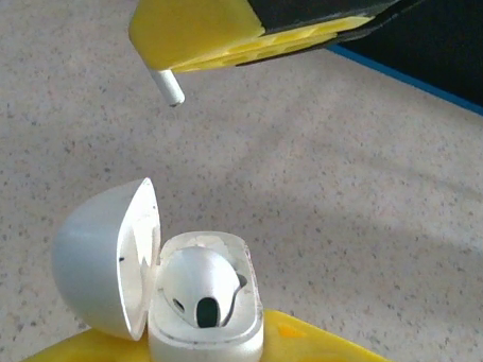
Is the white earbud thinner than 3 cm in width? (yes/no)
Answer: yes
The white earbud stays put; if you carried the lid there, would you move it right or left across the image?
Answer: right
